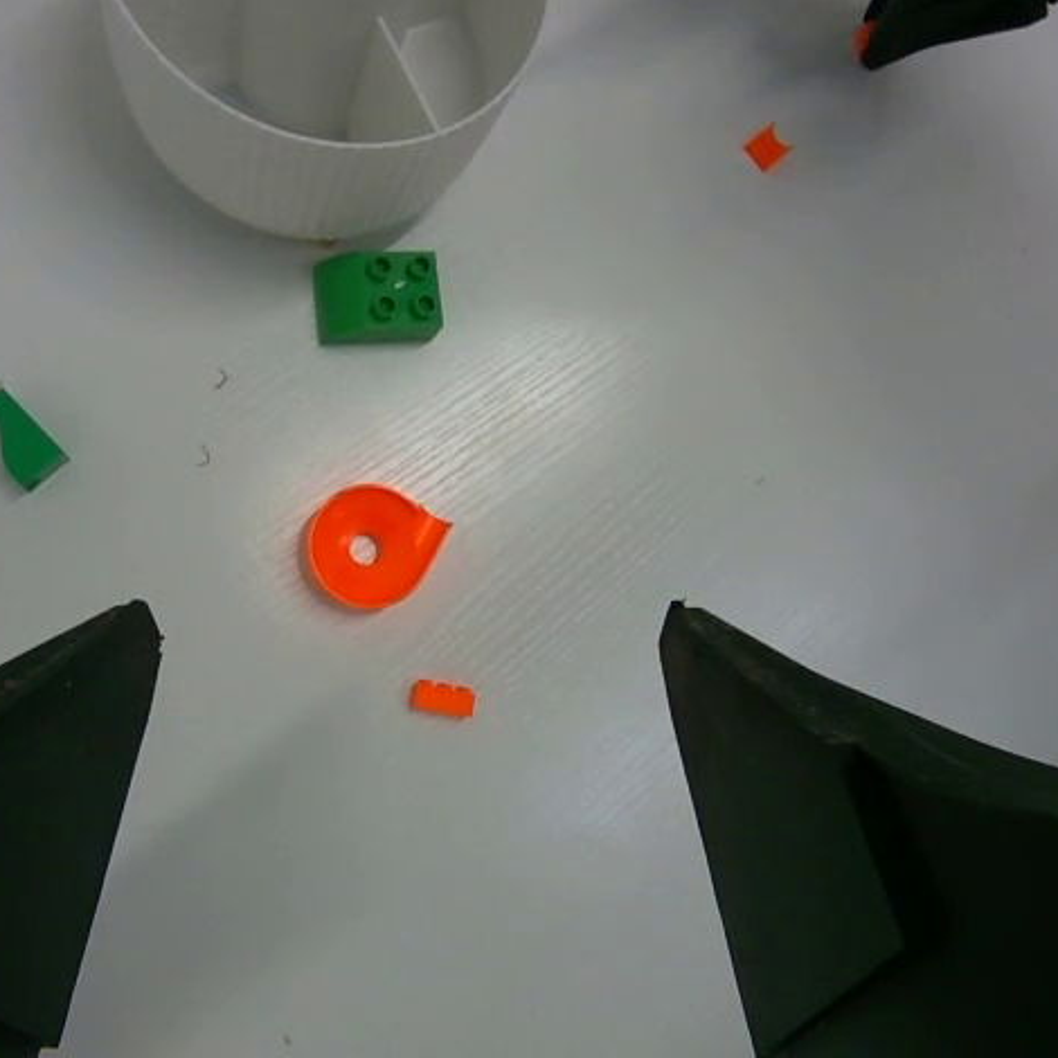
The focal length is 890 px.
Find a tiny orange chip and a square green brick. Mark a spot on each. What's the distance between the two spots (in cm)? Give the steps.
Tiny orange chip: pixel (442, 698), depth ≈ 34.8 cm
Square green brick: pixel (381, 293), depth ≈ 34.5 cm
Gap across the image ≈ 16.1 cm
Depth gap = 34.8 - 34.5 = 0.3 cm
Straight-line distance = √(gap across the image² + depth gap²) = √(16.1² + 0.3²) = 16.1 cm
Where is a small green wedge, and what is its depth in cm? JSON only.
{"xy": [23, 440], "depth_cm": 31.1}
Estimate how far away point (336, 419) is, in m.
0.36
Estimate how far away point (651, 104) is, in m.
0.41
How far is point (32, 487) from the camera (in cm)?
32.0
